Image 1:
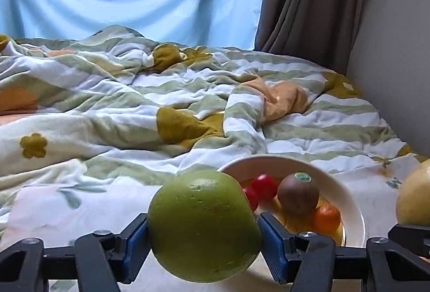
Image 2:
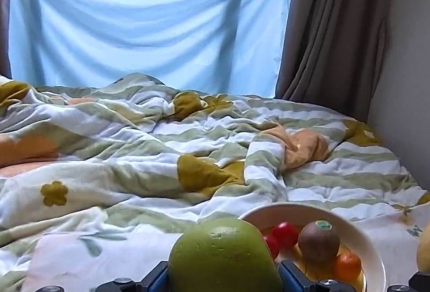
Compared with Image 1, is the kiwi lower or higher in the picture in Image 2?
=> lower
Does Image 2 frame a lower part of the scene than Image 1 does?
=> no
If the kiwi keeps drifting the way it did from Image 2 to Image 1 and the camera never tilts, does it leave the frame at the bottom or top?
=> top
